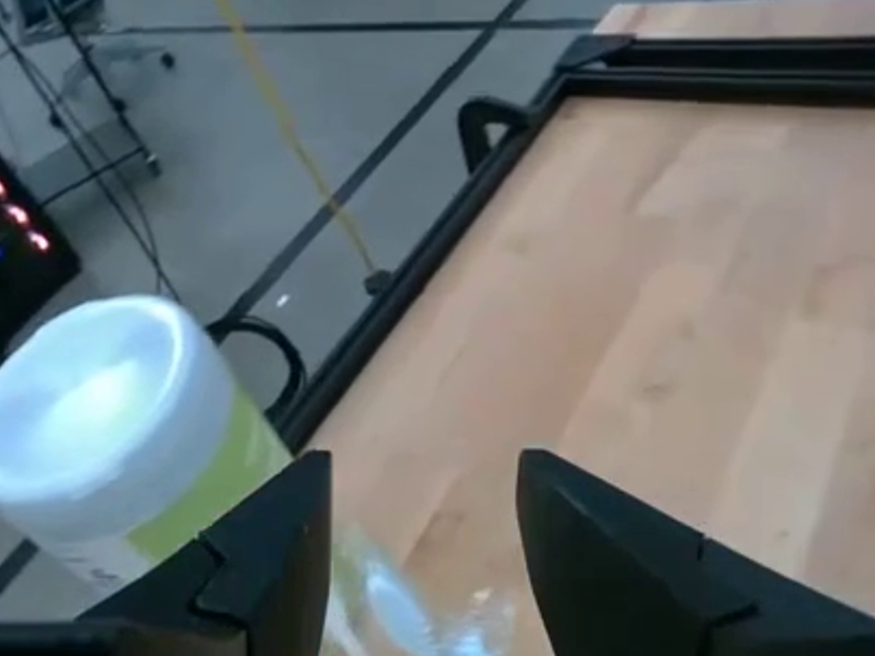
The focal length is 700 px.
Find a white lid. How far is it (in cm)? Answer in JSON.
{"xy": [102, 405], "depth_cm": 26.3}
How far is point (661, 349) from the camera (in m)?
0.455
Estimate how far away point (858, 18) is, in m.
0.601
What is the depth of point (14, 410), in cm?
27.8
